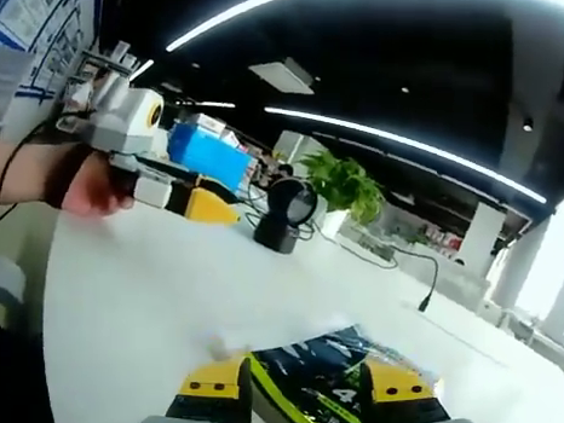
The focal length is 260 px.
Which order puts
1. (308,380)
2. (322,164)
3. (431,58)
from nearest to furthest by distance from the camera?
(308,380), (322,164), (431,58)

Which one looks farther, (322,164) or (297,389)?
(322,164)

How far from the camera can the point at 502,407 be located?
15.3 centimetres

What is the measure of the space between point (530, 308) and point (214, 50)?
647.7 centimetres

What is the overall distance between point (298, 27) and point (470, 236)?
490.7 centimetres

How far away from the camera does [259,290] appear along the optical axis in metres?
0.276

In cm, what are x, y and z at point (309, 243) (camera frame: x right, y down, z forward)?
(7.0, 8.3, 66.0)

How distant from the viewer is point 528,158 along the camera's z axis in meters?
2.147

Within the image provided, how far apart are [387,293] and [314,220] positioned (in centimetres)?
52.1

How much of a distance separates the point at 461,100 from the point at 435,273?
2.512 m

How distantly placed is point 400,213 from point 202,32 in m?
5.219

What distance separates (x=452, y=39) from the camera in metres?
1.592

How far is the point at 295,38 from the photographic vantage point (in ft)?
9.586

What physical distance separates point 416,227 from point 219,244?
17.732 feet

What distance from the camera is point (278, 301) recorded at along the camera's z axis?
270mm

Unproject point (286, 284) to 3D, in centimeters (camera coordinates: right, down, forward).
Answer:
(0.5, 9.5, 32.7)

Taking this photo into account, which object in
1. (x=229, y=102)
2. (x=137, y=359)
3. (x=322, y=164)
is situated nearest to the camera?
(x=137, y=359)

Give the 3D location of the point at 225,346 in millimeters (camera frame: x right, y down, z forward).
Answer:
(-42, 93, 161)

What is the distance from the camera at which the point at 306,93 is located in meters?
4.143

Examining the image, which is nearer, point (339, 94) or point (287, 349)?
point (287, 349)

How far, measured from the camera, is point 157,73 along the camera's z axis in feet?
18.701

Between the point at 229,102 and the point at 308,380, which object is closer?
the point at 308,380

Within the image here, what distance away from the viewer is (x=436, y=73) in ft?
7.142
